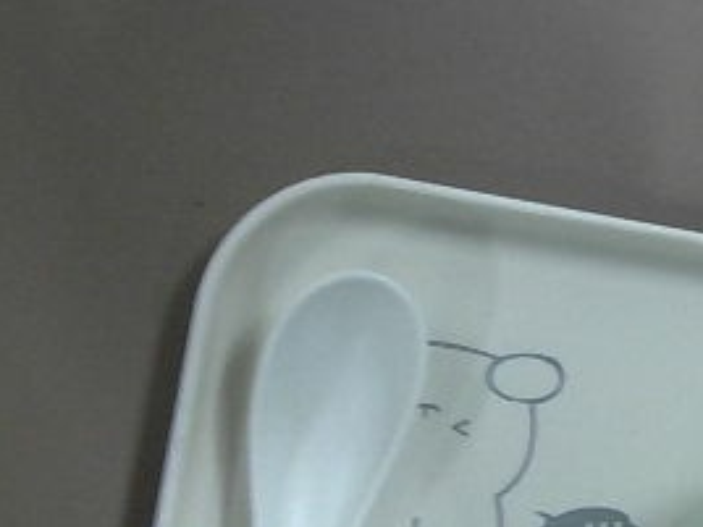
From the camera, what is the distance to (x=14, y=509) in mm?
277

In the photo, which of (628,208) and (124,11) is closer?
(124,11)

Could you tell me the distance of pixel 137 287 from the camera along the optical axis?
0.279 meters

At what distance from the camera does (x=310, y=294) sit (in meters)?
0.262

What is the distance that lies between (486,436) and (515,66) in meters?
0.089

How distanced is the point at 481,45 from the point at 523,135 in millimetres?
23

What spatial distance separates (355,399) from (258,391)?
0.069 ft

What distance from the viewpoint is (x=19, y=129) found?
27.4 centimetres

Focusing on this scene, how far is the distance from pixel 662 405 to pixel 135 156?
13.9 centimetres

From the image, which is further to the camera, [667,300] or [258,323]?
[667,300]

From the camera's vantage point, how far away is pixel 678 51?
0.297 m

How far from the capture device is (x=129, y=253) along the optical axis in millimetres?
279

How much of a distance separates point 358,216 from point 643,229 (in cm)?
6.9

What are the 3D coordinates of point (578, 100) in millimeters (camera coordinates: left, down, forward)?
(-55, -40, 293)

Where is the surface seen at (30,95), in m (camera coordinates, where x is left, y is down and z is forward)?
(0.068, -0.036, 0.274)

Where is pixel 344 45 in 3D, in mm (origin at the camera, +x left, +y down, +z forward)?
(1, -50, 284)

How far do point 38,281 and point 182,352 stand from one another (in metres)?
0.034

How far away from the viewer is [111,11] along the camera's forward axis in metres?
0.276

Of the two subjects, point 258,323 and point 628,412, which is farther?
point 628,412

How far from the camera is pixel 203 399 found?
0.274 m

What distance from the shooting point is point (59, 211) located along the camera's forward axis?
276mm
